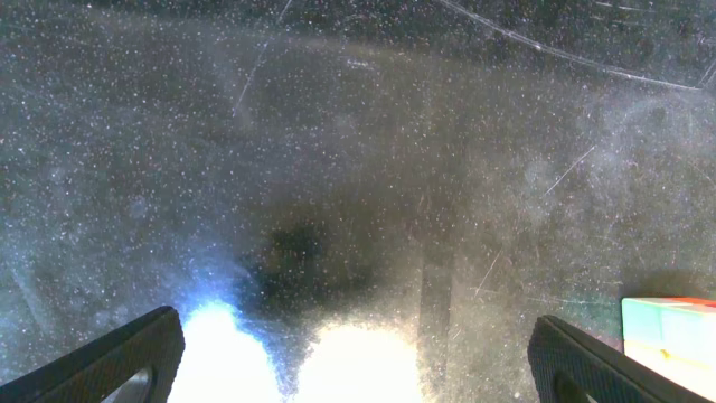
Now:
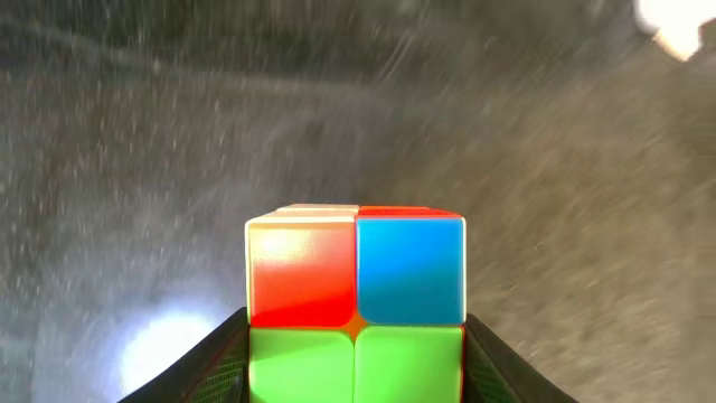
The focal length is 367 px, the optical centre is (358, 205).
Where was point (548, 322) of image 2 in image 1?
out of view
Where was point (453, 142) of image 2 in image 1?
out of view
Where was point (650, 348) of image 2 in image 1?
out of view
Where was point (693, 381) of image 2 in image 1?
out of view
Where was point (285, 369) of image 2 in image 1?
out of view
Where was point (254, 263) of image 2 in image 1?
moved
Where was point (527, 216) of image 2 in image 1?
out of view
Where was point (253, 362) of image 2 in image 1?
moved
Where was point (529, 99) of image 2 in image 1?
out of view
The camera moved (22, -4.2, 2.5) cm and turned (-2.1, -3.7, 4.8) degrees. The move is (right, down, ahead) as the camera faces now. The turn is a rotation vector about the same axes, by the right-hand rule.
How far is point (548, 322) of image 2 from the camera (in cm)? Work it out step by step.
In image 1: out of view, so can't triangulate
Depth: about 19.6 cm
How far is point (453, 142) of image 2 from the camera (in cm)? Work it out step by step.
In image 1: out of view, so can't triangulate
Depth: about 19.6 cm
